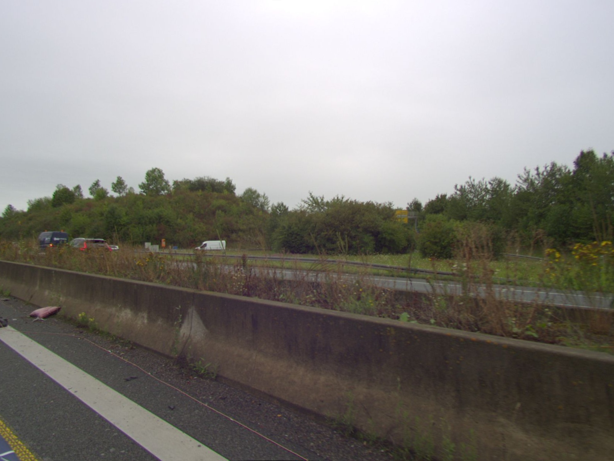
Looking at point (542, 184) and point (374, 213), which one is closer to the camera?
point (374, 213)

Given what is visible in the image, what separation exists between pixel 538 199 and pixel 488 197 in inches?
716

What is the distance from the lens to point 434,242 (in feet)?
113

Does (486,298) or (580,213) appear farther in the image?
(580,213)

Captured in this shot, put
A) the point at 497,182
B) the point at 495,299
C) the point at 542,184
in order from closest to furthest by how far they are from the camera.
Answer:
the point at 495,299 → the point at 542,184 → the point at 497,182

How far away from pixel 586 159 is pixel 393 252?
28.3 meters

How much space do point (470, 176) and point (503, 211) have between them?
15762 mm

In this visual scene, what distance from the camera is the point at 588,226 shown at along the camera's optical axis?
4337 centimetres

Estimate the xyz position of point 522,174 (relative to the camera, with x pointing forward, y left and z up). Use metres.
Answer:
(55.94, -31.08, 7.64)

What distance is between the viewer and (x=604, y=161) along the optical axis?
1754 inches

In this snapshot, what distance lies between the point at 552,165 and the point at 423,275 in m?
43.3

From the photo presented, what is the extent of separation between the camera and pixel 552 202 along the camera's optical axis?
51.5 metres

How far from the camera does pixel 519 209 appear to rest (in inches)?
2239

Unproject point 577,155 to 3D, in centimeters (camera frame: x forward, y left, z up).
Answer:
(5065, -3494, 925)

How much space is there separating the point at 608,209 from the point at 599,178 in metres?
3.40

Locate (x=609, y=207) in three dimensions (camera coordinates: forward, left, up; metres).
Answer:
(45.27, -34.66, 2.49)

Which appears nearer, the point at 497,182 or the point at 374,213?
the point at 374,213

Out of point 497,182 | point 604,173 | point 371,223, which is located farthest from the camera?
point 497,182

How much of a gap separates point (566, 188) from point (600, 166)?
14.1 ft

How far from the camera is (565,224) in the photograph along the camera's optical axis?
4674 cm

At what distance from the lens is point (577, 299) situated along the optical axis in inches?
138

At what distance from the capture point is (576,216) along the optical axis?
45512 mm

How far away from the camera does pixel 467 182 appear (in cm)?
7210
